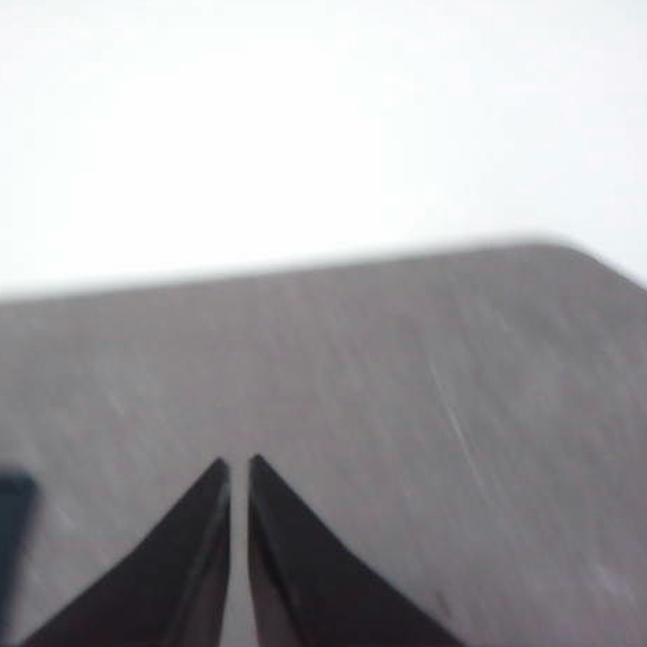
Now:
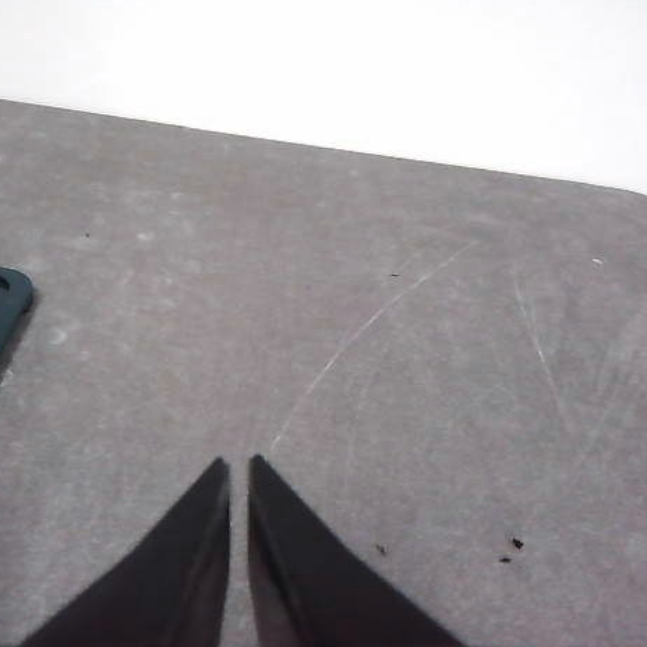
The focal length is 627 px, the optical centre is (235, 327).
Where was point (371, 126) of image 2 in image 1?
[297, 242]
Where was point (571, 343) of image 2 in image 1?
[488, 416]
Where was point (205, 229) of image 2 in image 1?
[173, 382]
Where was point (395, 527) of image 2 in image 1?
hidden
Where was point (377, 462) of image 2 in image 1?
hidden
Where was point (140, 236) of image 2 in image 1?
[114, 402]
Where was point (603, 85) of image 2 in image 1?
[481, 166]
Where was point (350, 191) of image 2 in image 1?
[290, 308]
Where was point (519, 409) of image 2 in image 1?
[448, 493]
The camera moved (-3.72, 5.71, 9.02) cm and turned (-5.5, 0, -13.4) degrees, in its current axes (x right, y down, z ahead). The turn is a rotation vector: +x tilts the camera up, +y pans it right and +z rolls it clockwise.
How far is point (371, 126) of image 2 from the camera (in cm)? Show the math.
In image 1: (297, 242)
Lens distortion: small
With the camera's turn undone = (297, 242) rotated by (5.5, 0, 13.4) degrees = (323, 197)
Disparity in y = 197 - 126 = 71 px
Pixels from centre = 197 - 327 = -130 px
Depth = (focal length × move down - pixels from centre × move ahead) / disparity = (627 × 5.71 - (-130) × 9.02) / 71 = (3580.17 - (-1172.6)) / 71 = 4752.77 / 71 = 66.9 cm
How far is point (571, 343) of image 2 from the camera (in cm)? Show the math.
In image 1: (488, 416)
Lens distortion: small
With the camera's turn undone = (488, 416) rotated by (5.5, 0, 13.4) degrees = (464, 411)
Disparity in x = 464 - 571 = -107 px
Pixels from centre = 464 - 235 = 229 px
Depth = (focal length × move right - pixels from centre × move ahead) / disparity = (627 × (-3.72) - 229 × 9.02) / (-107) = (-2332.44 - 2065.58) / (-107) = -4398.02 / (-107) = 41.1 cm
